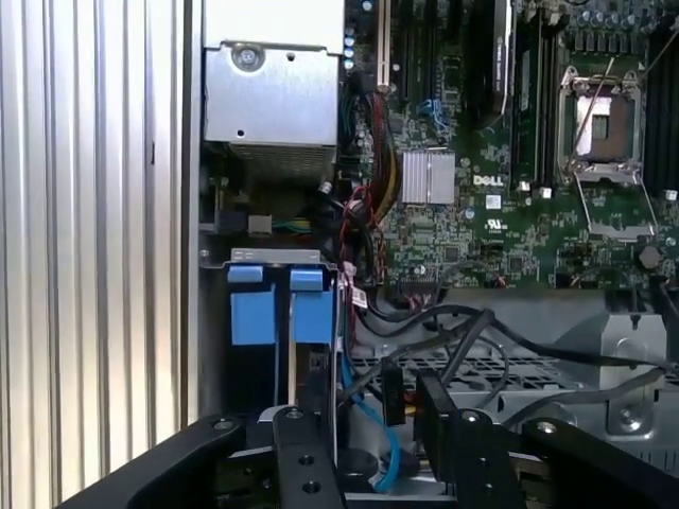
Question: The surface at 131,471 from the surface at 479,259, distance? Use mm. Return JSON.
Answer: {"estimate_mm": 321}

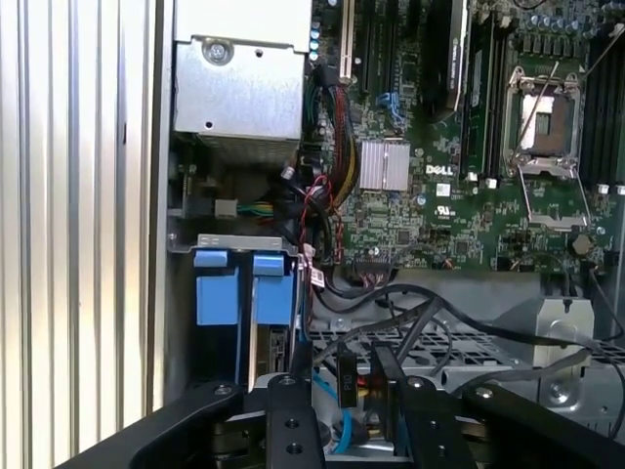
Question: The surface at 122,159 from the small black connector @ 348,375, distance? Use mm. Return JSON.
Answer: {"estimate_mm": 287}

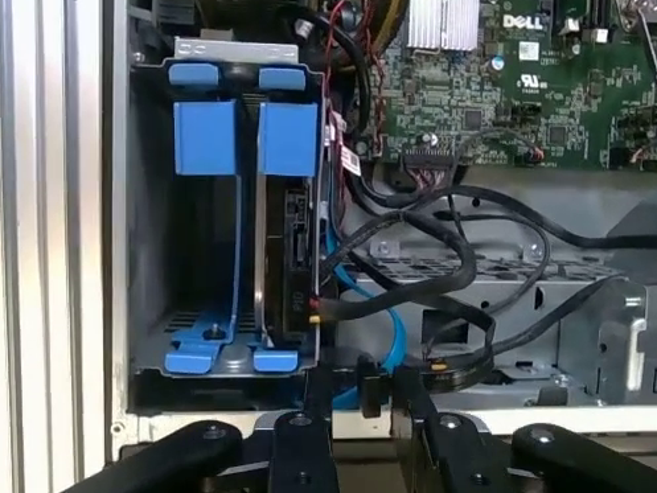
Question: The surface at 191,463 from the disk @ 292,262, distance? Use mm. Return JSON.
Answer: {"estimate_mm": 106}

